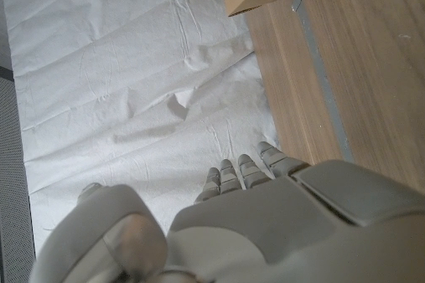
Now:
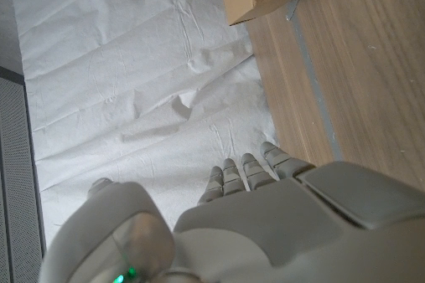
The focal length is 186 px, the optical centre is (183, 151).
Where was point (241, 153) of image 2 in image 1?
[239, 154]
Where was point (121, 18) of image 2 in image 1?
[115, 12]
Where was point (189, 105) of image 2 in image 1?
[185, 104]
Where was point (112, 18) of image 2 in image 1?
[106, 12]
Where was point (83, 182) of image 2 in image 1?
[74, 185]
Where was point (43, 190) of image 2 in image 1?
[32, 193]
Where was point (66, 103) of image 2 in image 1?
[57, 101]
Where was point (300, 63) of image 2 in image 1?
[307, 59]
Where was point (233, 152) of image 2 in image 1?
[231, 154]
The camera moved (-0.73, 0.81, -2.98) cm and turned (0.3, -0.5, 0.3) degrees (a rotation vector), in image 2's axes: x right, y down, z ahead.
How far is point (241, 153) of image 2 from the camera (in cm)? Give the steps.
Same point in image 1: (239, 154)
Lens distortion: small
With the camera's turn undone = (239, 154) rotated by (-0.3, 0.5, -0.3) degrees = (241, 155)
Parallax in y = 155 - 153 = 2 px, too small to triangulate
Depth ≈ 55.6 cm
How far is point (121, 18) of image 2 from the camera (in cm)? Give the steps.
Same point in image 1: (115, 12)
Lens distortion: small, but non-square pixels can throw off triangulation
Depth ≈ 66.9 cm
